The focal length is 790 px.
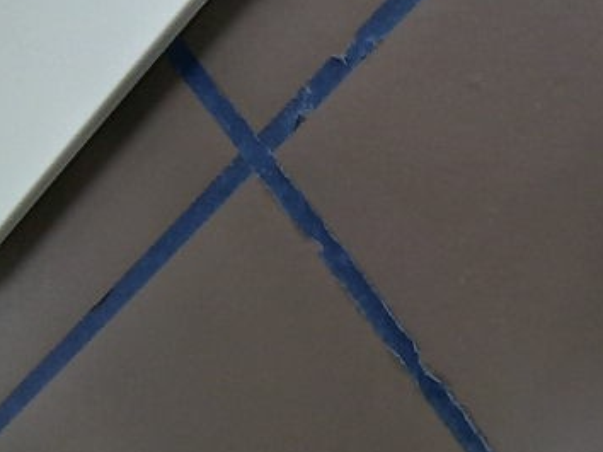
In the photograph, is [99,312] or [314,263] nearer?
[314,263]

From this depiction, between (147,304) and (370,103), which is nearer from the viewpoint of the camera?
(370,103)

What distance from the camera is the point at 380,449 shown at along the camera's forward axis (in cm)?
28.1

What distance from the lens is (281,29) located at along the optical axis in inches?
12.00

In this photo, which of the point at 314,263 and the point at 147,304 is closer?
the point at 314,263

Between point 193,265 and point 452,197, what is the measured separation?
110 mm

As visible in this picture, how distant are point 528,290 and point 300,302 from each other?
0.086m

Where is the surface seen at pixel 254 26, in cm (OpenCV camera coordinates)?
(-1.8, -7.6, 31.0)

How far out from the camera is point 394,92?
28.3cm

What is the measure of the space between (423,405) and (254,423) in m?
0.070

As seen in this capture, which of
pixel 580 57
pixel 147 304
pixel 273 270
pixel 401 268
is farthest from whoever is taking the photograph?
pixel 147 304

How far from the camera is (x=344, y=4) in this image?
293mm

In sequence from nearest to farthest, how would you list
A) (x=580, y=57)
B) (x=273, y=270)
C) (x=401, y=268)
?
(x=580, y=57)
(x=401, y=268)
(x=273, y=270)

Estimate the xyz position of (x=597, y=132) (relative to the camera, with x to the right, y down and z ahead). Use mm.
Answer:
(95, -30, 250)

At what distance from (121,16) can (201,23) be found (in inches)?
1.48

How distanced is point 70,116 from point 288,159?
0.344 ft

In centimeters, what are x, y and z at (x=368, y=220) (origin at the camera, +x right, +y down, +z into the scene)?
(2.5, -0.2, 28.6)

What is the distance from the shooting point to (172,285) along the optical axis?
1.064ft

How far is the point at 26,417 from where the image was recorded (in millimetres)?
359

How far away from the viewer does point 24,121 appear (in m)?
0.359

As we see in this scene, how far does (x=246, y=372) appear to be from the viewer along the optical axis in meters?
0.308

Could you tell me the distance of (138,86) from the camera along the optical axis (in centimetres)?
33.5

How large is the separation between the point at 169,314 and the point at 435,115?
135 millimetres
